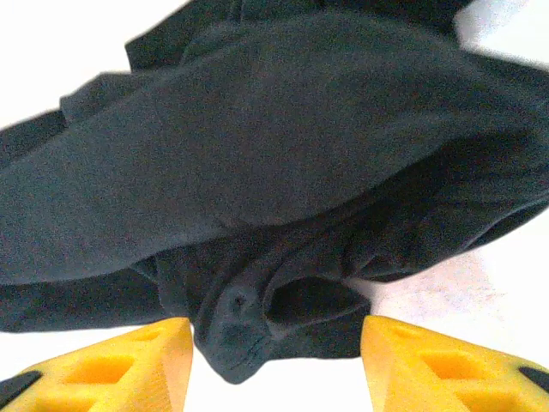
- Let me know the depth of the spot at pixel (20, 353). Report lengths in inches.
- 13.5in.
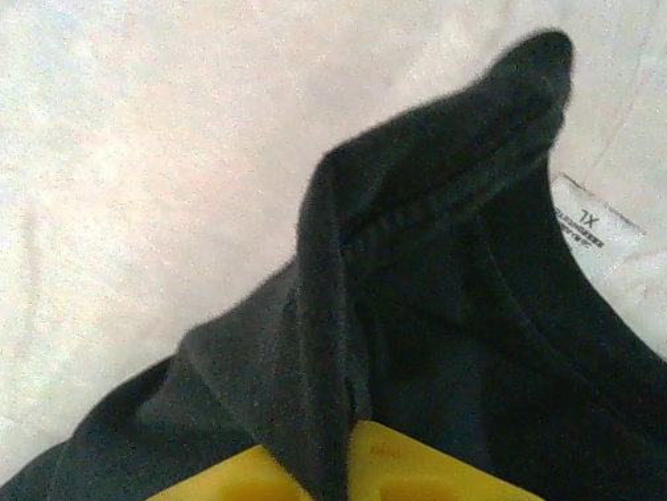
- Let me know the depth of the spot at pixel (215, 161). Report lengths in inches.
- 7.2in.
